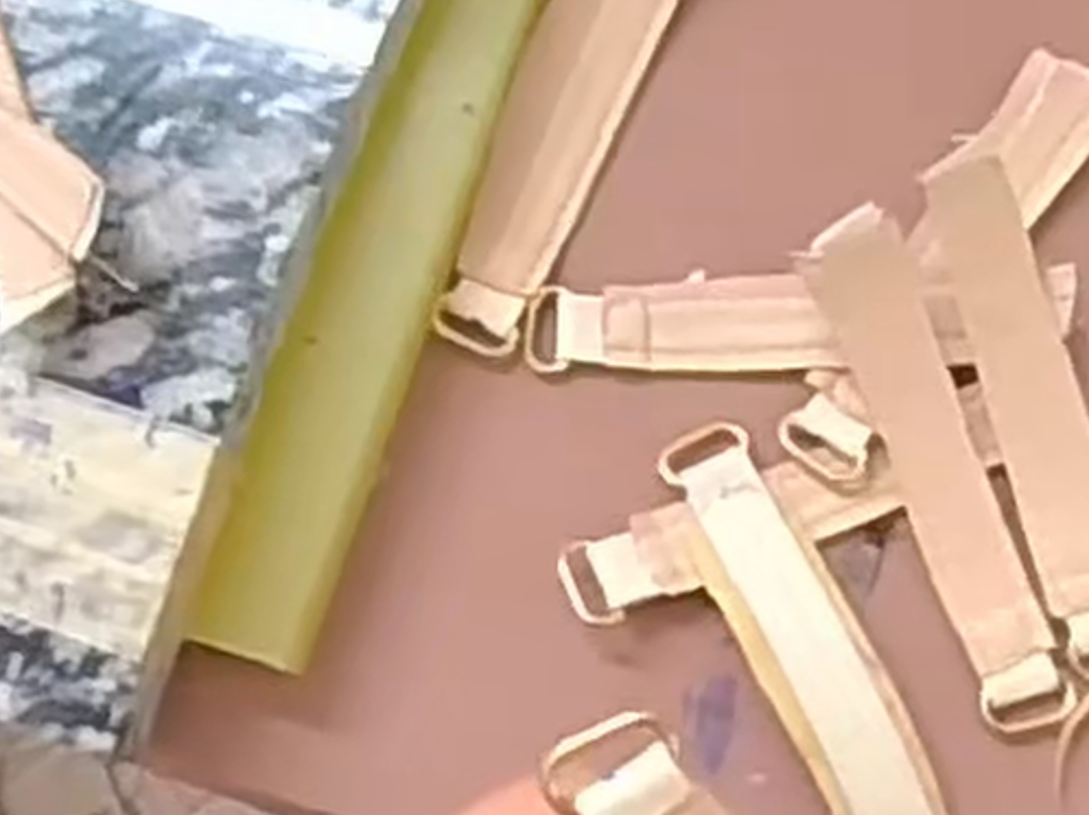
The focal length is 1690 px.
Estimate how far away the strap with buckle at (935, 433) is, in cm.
30.4
